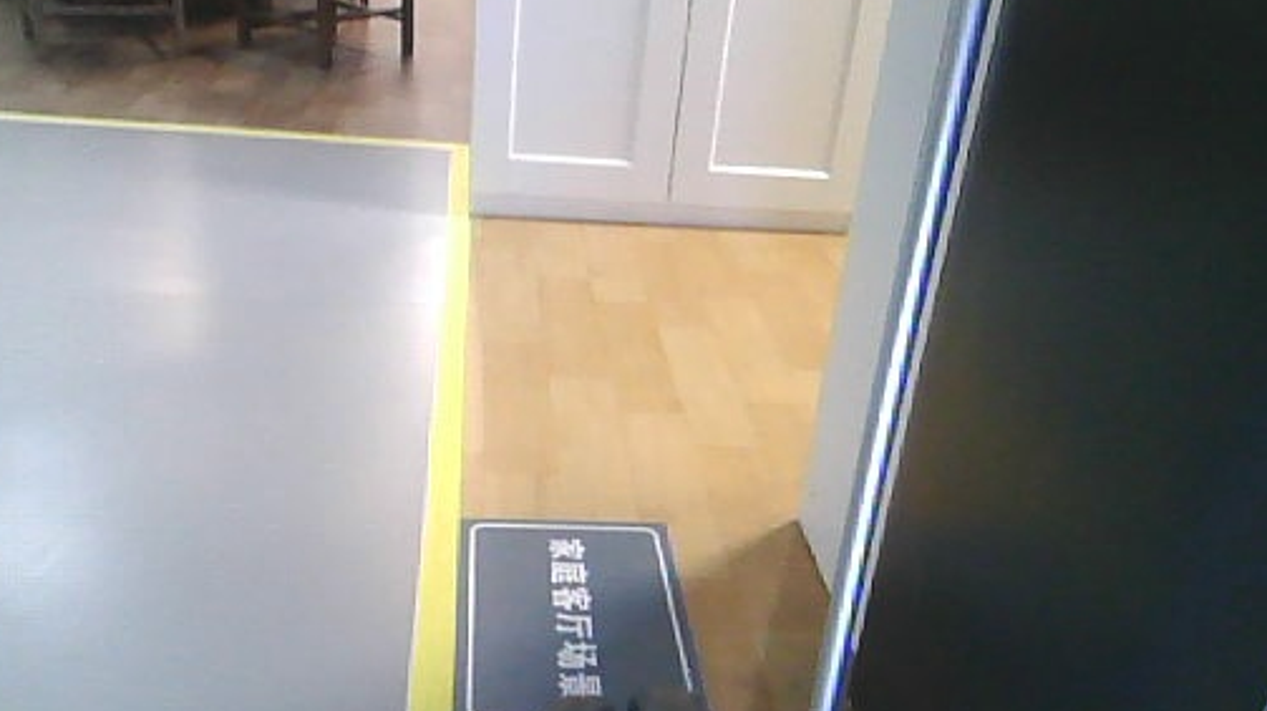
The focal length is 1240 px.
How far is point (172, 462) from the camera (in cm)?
193.9
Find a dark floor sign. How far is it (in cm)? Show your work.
Location: (573, 603)
Endpoints: (459, 622), (683, 622)
Span in the image = 683 − 459 = 224 px
Actual span ≈ 29.7 cm
Depth = focal length × actual span ÷ span in the image = 1240 × 29.7 ÷ 224 = 164.4 cm
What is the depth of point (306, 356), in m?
2.296
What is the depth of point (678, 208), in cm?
308.6
